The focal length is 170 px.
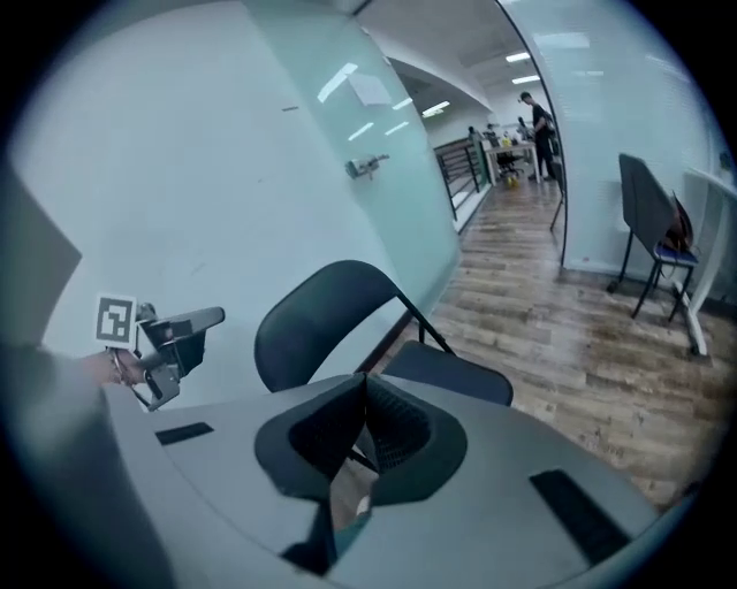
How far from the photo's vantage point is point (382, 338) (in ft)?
3.57

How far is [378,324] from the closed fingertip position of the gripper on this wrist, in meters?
0.95

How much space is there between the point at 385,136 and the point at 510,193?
112.39 inches

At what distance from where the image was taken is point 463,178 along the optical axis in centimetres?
254.1

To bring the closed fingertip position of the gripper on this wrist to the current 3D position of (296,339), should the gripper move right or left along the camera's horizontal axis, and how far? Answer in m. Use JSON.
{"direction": "left", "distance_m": 0.175}

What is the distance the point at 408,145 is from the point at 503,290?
116.9 centimetres

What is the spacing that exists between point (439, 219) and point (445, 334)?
83.5 cm

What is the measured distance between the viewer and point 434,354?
54.8 cm

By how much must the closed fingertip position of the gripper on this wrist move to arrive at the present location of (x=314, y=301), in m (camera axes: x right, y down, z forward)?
(-0.136, -0.023, 0.332)

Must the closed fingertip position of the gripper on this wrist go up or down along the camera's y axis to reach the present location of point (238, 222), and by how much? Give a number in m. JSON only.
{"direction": "up", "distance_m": 0.302}

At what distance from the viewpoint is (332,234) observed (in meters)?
0.78

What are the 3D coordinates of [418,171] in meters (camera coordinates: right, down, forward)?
(0.317, -0.778, 0.992)

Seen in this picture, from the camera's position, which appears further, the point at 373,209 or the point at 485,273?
the point at 485,273

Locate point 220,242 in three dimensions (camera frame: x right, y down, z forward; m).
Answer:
(-0.531, -0.172, 0.495)

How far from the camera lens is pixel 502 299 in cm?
101.7

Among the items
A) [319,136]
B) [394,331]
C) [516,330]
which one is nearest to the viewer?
[319,136]

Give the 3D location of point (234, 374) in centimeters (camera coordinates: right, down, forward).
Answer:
(-55.3, 34.3, 56.3)

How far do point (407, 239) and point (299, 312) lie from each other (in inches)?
31.64

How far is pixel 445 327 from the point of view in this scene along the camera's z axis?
1.09 meters

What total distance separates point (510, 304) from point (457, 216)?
1.62m

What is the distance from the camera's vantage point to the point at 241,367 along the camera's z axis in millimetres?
582

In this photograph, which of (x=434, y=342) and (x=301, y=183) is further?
(x=434, y=342)

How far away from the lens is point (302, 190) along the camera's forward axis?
0.66 metres

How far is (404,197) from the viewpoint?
0.96m

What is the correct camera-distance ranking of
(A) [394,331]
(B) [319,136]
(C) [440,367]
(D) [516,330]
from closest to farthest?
(C) [440,367], (B) [319,136], (D) [516,330], (A) [394,331]

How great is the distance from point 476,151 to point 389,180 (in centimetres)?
319.6

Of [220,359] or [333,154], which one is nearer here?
[220,359]
